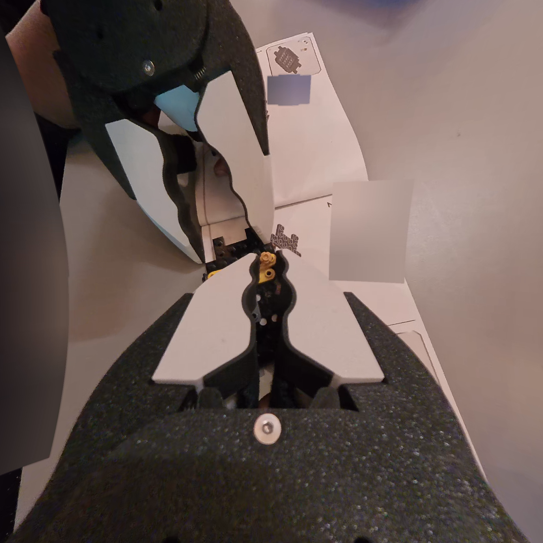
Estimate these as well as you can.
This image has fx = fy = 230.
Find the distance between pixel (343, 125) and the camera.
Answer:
From the viewpoint of this photo, pixel (343, 125) is 18.2 cm away.
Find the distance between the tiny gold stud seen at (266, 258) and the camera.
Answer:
From the viewpoint of this photo, the tiny gold stud seen at (266, 258) is 14.4 cm away.
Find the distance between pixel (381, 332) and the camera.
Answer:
From the viewpoint of this photo, pixel (381, 332) is 7.6 cm away.
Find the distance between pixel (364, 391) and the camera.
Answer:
From the viewpoint of this photo, pixel (364, 391) is 6.0 cm away.
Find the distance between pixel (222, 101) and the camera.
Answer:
From the viewpoint of this photo, pixel (222, 101) is 11.5 cm away.
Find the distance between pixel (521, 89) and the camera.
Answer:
From the viewpoint of this photo, pixel (521, 89) is 16.8 cm away.
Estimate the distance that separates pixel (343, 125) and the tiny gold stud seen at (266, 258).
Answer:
Pixel (343, 125) and the tiny gold stud seen at (266, 258) are 13.0 cm apart.
